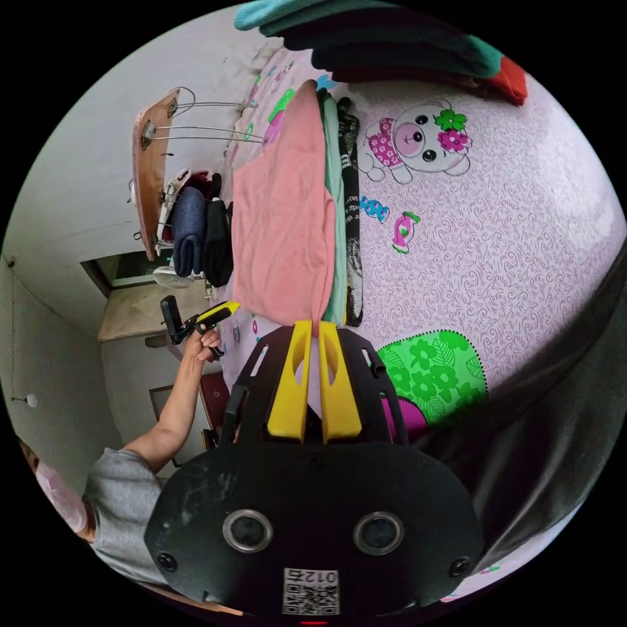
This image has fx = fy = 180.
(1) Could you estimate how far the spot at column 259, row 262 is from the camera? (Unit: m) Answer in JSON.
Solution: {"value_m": 0.358}
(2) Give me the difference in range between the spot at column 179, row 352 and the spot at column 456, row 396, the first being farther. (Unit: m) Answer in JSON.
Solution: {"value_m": 2.880}
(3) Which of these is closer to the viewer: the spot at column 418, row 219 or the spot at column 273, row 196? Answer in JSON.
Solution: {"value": "spot at column 418, row 219"}
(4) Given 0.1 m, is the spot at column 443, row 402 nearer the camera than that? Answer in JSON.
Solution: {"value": false}
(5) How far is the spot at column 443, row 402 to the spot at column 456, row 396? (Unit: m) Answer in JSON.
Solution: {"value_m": 0.019}
